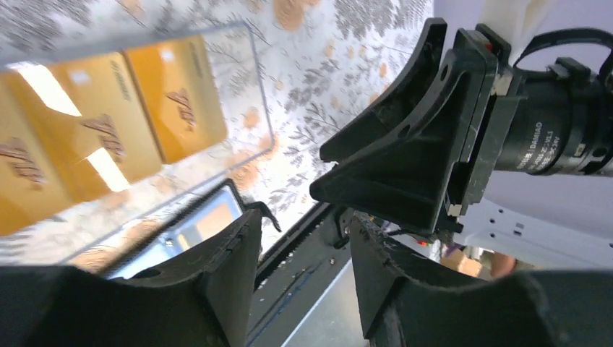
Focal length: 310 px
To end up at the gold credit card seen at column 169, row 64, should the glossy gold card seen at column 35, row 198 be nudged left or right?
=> right
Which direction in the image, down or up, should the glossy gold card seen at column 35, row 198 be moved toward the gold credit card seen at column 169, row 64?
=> up
